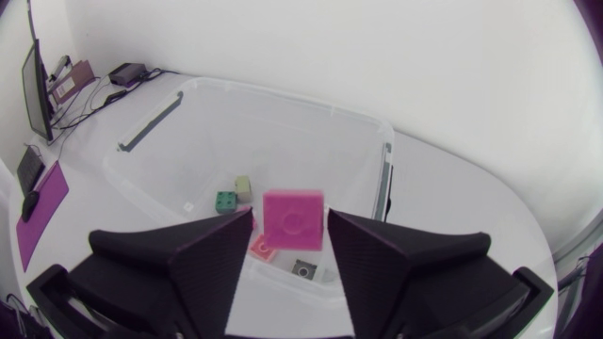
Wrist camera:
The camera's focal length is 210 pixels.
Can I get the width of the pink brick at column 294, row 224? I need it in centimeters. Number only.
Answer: 3.5
